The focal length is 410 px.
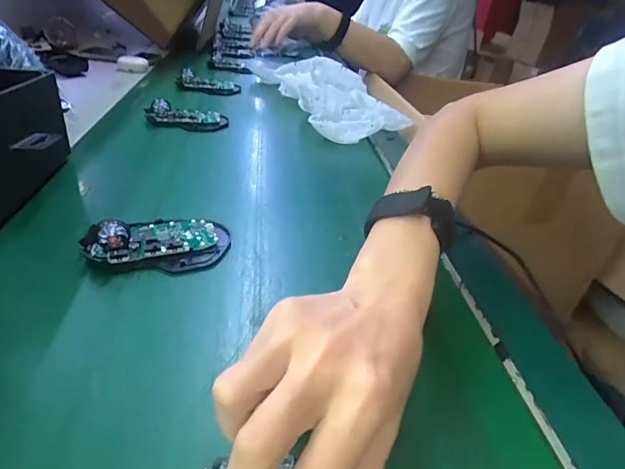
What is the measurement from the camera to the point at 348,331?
0.18m

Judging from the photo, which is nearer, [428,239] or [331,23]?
[428,239]

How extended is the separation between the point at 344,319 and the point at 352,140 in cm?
48.7

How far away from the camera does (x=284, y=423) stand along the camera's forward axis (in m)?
0.14

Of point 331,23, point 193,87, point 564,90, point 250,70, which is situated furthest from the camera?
point 331,23

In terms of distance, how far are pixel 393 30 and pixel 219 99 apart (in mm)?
758

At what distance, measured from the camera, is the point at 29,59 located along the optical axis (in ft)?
1.67

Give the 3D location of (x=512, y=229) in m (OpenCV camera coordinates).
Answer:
(0.327, -0.009, 0.664)

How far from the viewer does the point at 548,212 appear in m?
0.65

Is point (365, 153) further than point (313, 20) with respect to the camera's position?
No

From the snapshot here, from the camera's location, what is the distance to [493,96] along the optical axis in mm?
325

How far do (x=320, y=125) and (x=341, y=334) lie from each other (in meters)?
0.50

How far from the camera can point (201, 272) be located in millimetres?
332

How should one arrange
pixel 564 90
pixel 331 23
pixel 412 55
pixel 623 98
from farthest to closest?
pixel 412 55
pixel 331 23
pixel 564 90
pixel 623 98

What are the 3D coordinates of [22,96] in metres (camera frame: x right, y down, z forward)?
(-0.313, -0.149, 0.439)

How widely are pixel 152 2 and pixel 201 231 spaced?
93.6cm

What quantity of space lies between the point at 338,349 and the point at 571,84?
0.890ft

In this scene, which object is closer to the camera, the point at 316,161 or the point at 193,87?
the point at 316,161

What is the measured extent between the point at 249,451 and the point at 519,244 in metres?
0.67

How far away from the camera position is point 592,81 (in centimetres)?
25.6

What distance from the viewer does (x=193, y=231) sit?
14.41 inches

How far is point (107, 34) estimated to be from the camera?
45.77 inches

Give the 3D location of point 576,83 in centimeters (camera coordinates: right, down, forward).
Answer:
(19.1, -11.0, 29.5)
